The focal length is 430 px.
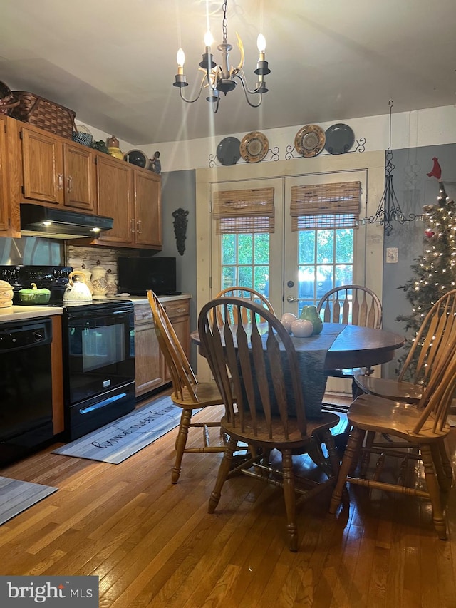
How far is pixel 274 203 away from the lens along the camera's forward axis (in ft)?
14.1

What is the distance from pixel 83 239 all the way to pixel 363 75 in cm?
258

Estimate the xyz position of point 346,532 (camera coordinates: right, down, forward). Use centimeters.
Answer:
(52, 100, 190)

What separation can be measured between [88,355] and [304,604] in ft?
7.16

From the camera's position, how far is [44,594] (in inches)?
60.7

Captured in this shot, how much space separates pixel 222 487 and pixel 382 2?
8.65ft

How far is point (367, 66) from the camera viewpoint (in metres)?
2.97

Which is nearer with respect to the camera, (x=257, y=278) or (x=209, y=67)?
(x=209, y=67)

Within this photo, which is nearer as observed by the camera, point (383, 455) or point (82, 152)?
point (383, 455)

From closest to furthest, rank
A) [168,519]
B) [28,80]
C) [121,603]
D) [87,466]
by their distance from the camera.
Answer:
[121,603], [168,519], [87,466], [28,80]

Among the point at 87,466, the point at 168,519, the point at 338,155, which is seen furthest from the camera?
the point at 338,155

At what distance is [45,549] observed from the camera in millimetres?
1782

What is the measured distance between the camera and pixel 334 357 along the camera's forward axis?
2010 mm

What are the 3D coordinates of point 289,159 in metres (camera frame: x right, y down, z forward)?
(0.60, -1.40, 4.20)

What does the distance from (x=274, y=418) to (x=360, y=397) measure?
1.97 feet

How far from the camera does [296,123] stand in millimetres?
4113

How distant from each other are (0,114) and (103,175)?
3.48ft

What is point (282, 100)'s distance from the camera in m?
3.54

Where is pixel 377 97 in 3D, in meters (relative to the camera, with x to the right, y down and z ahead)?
(1.20, -1.66, 3.49)

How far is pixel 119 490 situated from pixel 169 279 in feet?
8.33

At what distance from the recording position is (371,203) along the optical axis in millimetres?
3943

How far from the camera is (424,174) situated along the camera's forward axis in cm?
377

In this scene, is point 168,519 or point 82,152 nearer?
point 168,519
